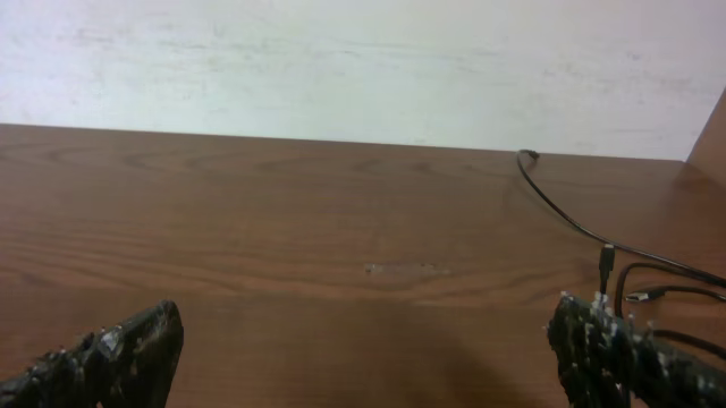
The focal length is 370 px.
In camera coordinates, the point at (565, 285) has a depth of 34.9 cm.
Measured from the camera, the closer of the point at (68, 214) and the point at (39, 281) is the point at (39, 281).
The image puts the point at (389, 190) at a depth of 48.4 cm.
